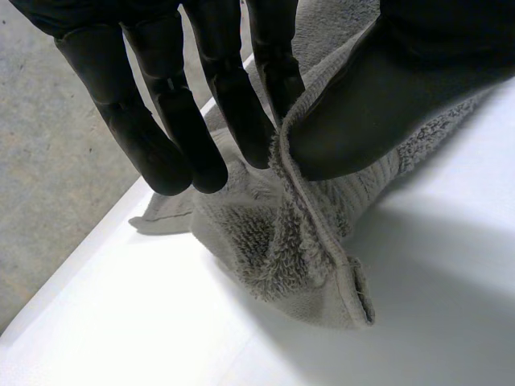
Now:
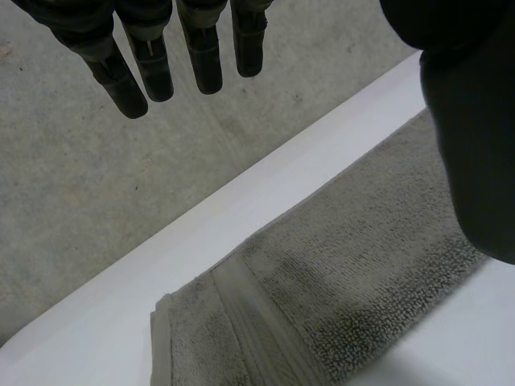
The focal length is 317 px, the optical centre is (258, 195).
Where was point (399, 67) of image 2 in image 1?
out of view
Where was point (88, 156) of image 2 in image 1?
[25, 125]
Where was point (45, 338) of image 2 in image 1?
[38, 316]
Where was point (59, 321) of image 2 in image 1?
[48, 297]
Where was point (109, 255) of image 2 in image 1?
[82, 225]
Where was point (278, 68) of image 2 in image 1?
out of view
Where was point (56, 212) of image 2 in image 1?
[10, 193]
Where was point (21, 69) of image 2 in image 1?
out of view
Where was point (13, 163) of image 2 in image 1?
out of view
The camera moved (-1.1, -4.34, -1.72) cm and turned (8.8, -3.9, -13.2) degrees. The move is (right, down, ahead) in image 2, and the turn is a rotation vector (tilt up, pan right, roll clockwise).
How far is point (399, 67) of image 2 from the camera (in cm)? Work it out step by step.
In image 1: out of view, so can't triangulate
Depth ≈ 82.4 cm
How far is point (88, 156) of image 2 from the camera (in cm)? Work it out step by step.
In image 1: (25, 125)
Lens distortion: small
With the camera's turn undone = (25, 125) rotated by (-8.8, 3.9, 13.2) degrees = (78, 131)
Disparity in y = 131 - 156 = -25 px
Pixels from centre = 131 - 195 = -64 px
Depth = (focal length * move down - pixels from centre * move ahead) / disparity = (317 * (-4.34) - (-64) * (-1.72)) / (-25) = (-1375.78 - 110.08) / (-25) = -1485.86 / (-25) = 59.4 cm
